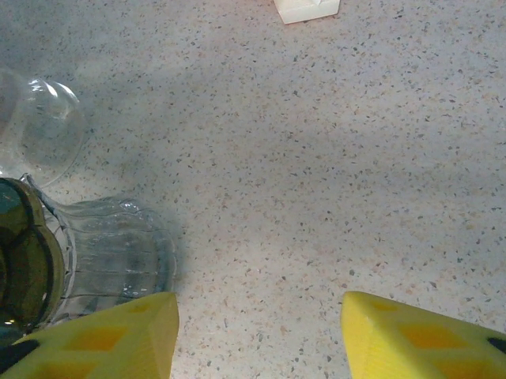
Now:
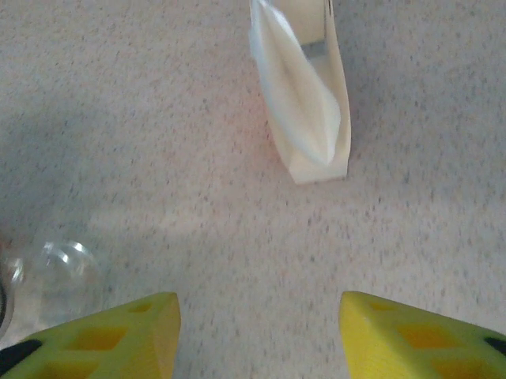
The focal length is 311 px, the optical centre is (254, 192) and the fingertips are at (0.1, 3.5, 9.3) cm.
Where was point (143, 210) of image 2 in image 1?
[130, 57]
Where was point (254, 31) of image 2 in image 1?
out of view
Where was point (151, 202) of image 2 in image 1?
[138, 49]
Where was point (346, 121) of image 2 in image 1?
out of view
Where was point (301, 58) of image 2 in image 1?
out of view
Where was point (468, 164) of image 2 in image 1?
out of view
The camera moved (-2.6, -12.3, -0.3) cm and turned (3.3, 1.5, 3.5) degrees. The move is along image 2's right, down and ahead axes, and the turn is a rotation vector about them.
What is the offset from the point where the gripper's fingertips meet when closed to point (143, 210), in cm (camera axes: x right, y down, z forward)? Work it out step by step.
Same point in image 1: (130, 57)
Lens distortion: small
Corrected for the turn = (130, 57) rotated by (-3.3, -1.5, -3.5) degrees = (116, 84)
Disparity in y = 84 − 210 = -126 px
Pixels from centre = 84 − 192 = -108 px
Depth = (focal length × move down − pixels from centre × move ahead) ÷ disparity = (311 × (-12.3) − (-108) × (-0.3)) ÷ (-126) = (-3825.3 − 32.4) ÷ (-126) = -3857.7 ÷ (-126) = 30.6 cm
Right of the camera = (x − centre x) × depth ÷ focal length = (143 − 254) × 30.6 ÷ 311 = -10.9 cm
Down from the camera = (y − centre y) × depth ÷ focal length = (210 − 192) × 30.6 ÷ 311 = 1.8 cm
From the fingertips = (right, down, depth) − fingertips = (-10.9, 1.8, 30.6) − (0.1, 3.5, 9.3) = (-11.0, -1.7, 21.3) cm
If I closed now, would that point be between the fingertips? no
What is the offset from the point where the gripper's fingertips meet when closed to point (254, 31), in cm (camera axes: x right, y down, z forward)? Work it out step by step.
Same point in image 1: out of view, so can't triangulate
Depth ≈ 20.4 cm
Right of the camera ≈ 0.1 cm
Down from the camera ≈ -10.7 cm
From the fingertips = (right, down, depth) − fingertips = (0.1, -10.7, 20.4) − (0.1, 3.5, 9.3) = (0.0, -14.2, 11.1) cm
If I closed now, would that point be between the fingertips? no
